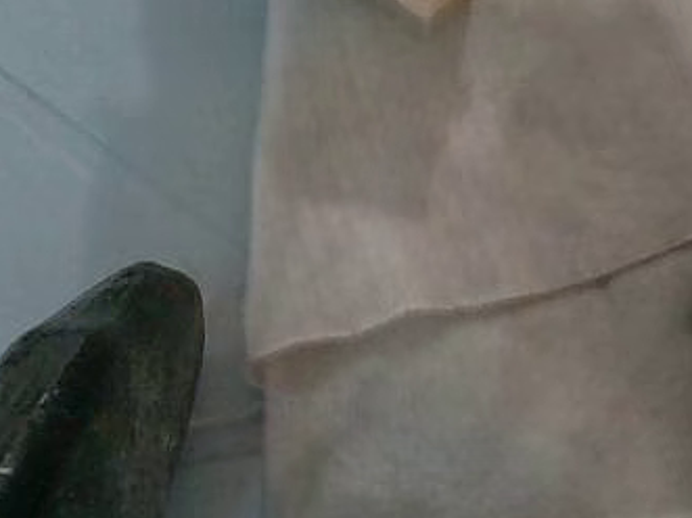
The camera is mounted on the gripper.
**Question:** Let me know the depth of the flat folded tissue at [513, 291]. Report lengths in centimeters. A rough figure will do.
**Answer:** The camera is 10cm from the flat folded tissue at [513, 291].

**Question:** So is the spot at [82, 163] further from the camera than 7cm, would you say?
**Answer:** yes

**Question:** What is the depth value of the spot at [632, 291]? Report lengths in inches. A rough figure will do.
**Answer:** 4in, roughly.

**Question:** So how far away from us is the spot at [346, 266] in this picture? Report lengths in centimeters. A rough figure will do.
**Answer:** That's 10cm.

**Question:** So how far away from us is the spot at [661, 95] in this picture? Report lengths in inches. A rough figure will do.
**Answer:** Maybe 4in.

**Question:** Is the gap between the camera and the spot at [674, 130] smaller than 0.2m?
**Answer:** yes

